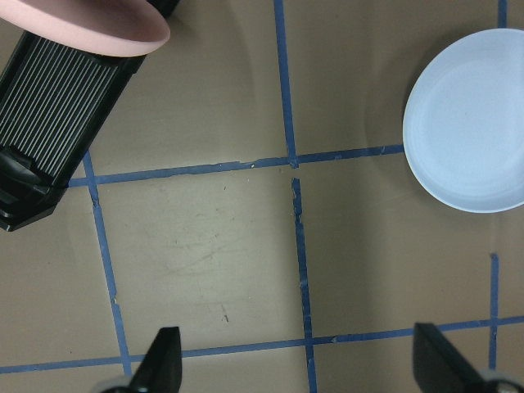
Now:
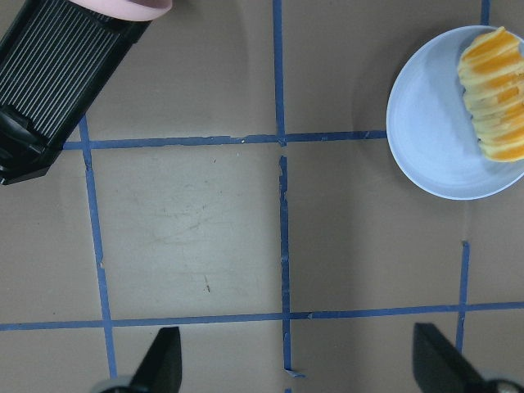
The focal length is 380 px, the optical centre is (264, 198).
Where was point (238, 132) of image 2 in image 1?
[247, 157]
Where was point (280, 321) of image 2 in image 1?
[303, 347]
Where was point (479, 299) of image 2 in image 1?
[511, 312]
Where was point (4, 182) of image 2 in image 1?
[9, 229]
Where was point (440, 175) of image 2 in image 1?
[462, 188]
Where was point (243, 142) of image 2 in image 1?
[253, 166]
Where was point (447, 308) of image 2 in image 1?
[478, 323]
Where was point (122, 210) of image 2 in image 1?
[133, 244]
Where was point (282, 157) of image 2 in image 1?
[294, 179]
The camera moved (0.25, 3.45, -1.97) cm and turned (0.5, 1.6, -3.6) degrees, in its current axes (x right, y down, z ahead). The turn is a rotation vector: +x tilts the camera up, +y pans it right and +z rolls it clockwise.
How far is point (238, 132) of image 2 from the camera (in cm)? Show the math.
In image 1: (247, 157)
Lens distortion: small
With the camera's turn undone = (247, 157) rotated by (-0.5, -1.6, 3.6) degrees = (239, 159)
Disparity in y = 159 - 132 = 27 px
Pixels from centre = 159 - 198 = -39 px
Depth = (focal length × move down - pixels from centre × move ahead) / disparity = (380 × 3.45 - (-39) × (-1.97)) / 27 = (1311 - 76.83) / 27 = 1234.17 / 27 = 45.7 cm
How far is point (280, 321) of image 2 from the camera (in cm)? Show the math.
In image 1: (303, 347)
Lens distortion: small
With the camera's turn undone = (303, 347) rotated by (-0.5, -1.6, 3.6) degrees = (283, 352)
Disparity in y = 352 - 321 = 31 px
Pixels from centre = 352 - 198 = 154 px
Depth = (focal length × move down - pixels from centre × move ahead) / disparity = (380 × 3.45 - 154 × (-1.97)) / 31 = (1311 - (-303.38)) / 31 = 1614.38 / 31 = 52.1 cm
